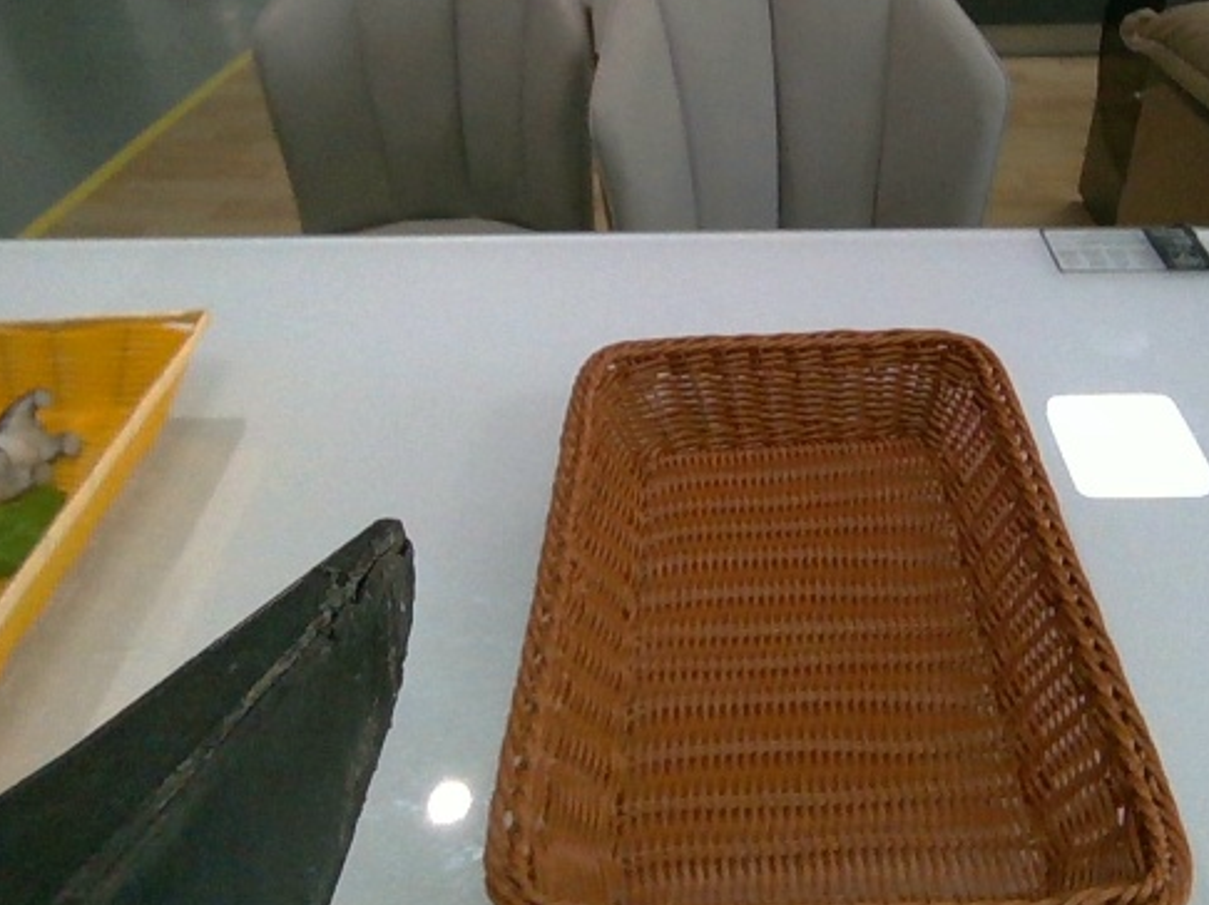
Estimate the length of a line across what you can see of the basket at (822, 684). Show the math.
True size ≈ 24.4 cm
Edge pixels: (531, 622), (1100, 622)
Size in pixels = 1100 − 531 = 569 px
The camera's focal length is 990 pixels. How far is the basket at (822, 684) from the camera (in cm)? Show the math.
Distance from the camera = focal length × true size / size in pixels = 990 × 24.4 / 569 = 42.5 cm
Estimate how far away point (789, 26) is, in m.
1.10
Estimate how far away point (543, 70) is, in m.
1.29
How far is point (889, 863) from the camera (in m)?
0.40
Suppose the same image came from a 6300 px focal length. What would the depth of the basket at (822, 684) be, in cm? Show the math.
Distance from the camera = focal length × true size / size in pixels = 6300 × 24.4 / 569 = 270.2 cm
